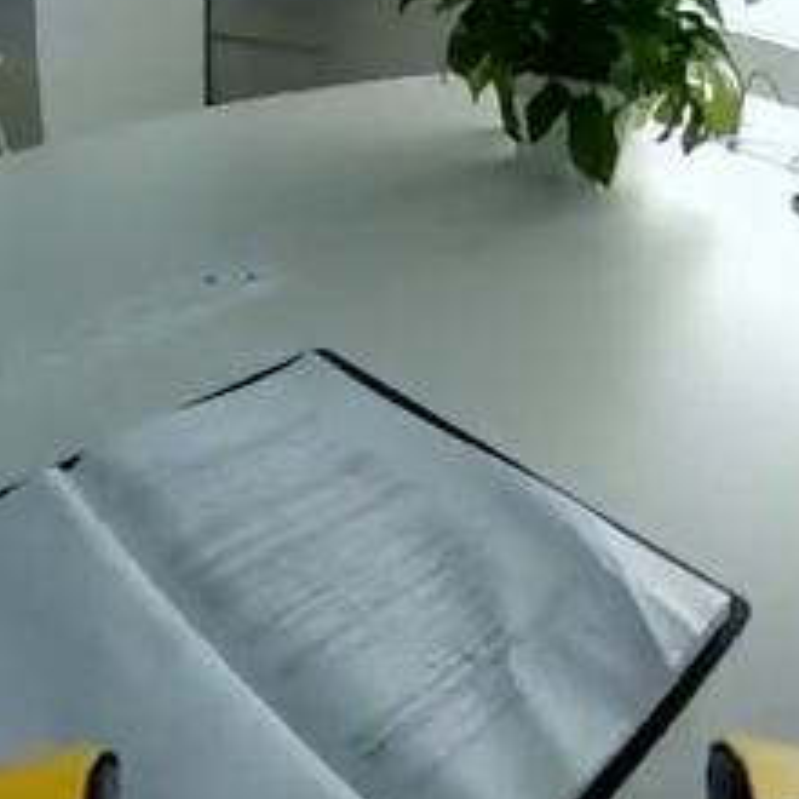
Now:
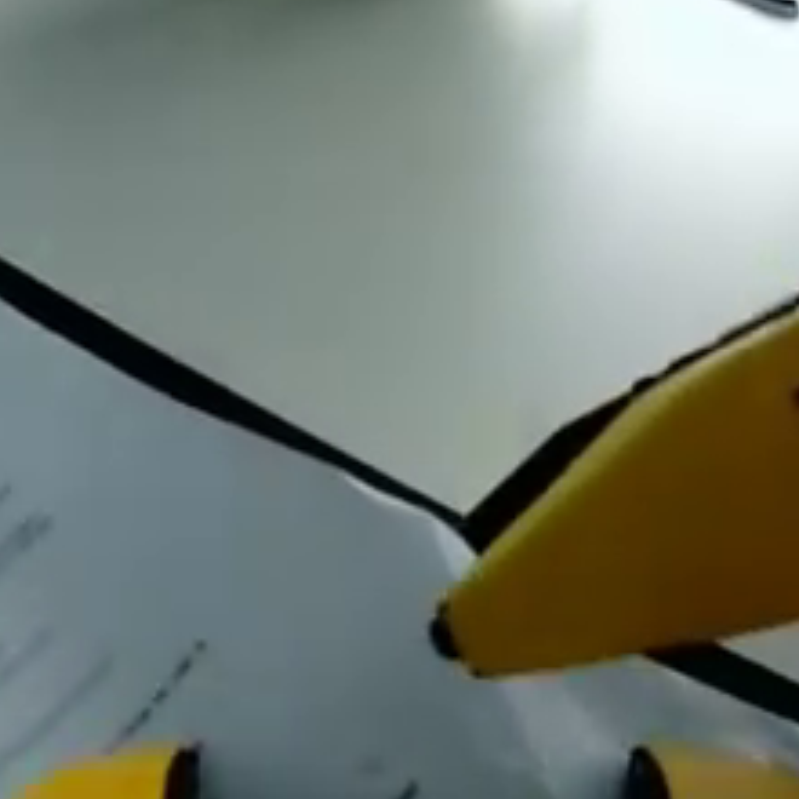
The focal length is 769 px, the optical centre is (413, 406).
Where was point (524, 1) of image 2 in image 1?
[655, 223]
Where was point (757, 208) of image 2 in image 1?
[770, 386]
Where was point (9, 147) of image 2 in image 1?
[327, 289]
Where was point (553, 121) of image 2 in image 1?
[660, 324]
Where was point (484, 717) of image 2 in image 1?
[598, 558]
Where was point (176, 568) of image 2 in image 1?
[478, 503]
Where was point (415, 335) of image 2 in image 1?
[576, 433]
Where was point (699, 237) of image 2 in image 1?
[729, 401]
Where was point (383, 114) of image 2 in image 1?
[560, 308]
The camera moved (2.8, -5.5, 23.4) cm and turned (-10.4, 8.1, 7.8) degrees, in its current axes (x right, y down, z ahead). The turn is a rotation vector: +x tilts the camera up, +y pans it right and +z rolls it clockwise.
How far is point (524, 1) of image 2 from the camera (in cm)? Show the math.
Same point in image 1: (655, 223)
Lens distortion: too large to triangulate
Depth by eye ≈ 51.9 cm
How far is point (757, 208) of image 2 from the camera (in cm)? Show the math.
Same point in image 1: (770, 386)
Lens distortion: too large to triangulate
Depth by eye ≈ 29.2 cm
